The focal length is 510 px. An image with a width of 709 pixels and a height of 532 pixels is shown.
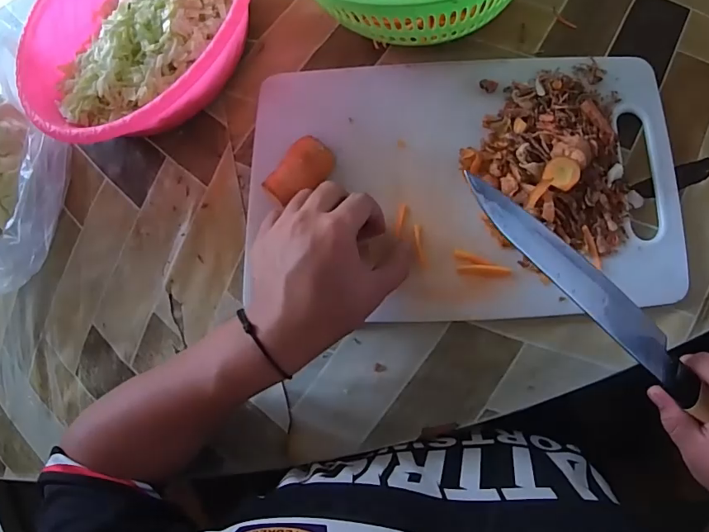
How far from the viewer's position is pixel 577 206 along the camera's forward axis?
0.334 meters

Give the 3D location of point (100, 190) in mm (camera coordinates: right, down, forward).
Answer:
(-237, -60, 427)

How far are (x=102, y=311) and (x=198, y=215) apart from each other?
12.7cm

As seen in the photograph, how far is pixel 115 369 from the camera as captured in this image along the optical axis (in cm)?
39.8

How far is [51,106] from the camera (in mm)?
388

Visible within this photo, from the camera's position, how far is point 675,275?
1.045ft

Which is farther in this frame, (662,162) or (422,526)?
(662,162)

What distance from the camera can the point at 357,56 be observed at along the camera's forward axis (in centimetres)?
40.2

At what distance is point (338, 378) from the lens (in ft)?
1.209

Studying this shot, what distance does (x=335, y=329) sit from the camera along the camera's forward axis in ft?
1.005

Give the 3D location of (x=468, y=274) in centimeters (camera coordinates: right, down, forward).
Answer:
(8.0, 0.7, 35.5)

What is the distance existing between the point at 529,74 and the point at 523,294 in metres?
0.173

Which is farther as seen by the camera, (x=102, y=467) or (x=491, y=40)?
(x=491, y=40)

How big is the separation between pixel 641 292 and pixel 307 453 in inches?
10.54

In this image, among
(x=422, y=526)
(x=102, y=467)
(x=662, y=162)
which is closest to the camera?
(x=422, y=526)

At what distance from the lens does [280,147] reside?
395 millimetres

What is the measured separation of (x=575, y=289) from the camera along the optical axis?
24.2cm

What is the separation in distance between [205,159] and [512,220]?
0.277 meters

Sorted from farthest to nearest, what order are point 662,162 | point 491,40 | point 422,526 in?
point 491,40
point 662,162
point 422,526

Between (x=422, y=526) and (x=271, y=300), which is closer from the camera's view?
(x=422, y=526)

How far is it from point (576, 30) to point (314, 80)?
0.749 feet

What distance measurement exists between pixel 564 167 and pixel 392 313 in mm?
159

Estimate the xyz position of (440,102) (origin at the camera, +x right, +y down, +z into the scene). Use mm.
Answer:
(66, -125, 373)
